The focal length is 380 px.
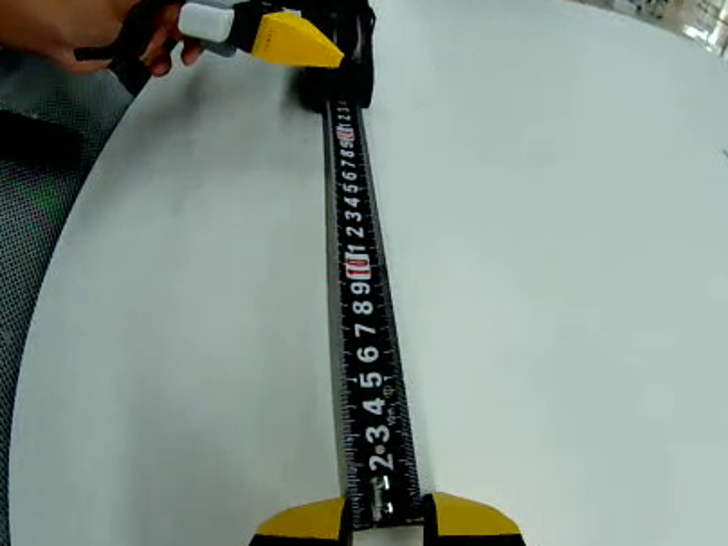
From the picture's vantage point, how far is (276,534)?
0.248 ft

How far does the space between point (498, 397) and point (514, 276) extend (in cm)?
6.0

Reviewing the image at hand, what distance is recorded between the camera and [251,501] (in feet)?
0.42

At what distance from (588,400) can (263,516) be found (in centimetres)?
14.4

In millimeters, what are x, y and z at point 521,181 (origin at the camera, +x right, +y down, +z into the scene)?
(91, -56, 206)

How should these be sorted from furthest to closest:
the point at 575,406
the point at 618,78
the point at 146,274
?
the point at 618,78 → the point at 146,274 → the point at 575,406

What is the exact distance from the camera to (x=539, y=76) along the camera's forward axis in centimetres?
27.9

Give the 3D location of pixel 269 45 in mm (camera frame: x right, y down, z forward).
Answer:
(-49, -116, 164)

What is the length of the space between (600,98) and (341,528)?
14.11 inches

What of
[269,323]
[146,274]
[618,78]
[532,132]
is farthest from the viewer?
[618,78]

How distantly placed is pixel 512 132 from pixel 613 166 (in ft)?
0.24

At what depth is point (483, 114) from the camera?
24.4cm

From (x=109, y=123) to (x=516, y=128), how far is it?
14.92 inches

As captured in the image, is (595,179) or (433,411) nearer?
(433,411)

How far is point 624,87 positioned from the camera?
0.915 ft

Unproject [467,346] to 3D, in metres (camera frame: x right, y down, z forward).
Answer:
(0.044, 0.031, 0.155)

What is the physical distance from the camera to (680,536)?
9.4cm

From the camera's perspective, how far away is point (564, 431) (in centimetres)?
13.1

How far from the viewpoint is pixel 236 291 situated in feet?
0.59

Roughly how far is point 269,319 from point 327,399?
1.83 inches

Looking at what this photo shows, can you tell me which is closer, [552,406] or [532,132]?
[552,406]

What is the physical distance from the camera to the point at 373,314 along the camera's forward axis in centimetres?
13.6

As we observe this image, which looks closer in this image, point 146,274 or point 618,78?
point 146,274
